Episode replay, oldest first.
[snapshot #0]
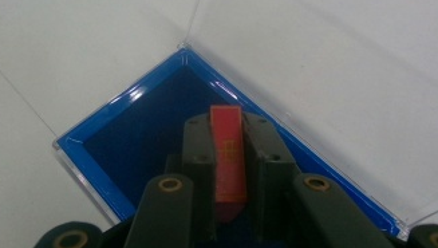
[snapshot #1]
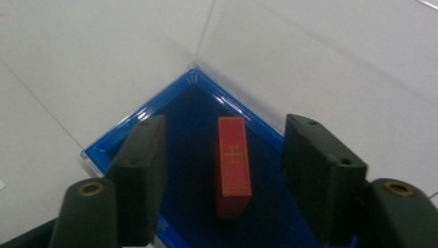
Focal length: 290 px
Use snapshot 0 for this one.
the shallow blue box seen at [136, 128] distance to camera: 137 mm
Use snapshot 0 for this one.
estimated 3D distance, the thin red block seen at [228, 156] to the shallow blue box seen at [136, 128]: 60 mm
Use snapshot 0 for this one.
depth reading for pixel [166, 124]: 139 mm
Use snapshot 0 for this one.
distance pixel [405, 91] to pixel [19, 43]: 236 mm
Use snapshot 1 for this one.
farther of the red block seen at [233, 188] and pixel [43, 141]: pixel [43, 141]
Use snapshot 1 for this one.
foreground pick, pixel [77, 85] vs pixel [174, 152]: pixel [174, 152]
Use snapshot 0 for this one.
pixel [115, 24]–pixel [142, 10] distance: 21 mm
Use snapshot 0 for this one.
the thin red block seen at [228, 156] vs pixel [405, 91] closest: the thin red block seen at [228, 156]
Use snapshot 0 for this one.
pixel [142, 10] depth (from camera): 191 mm
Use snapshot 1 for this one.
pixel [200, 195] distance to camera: 144 mm
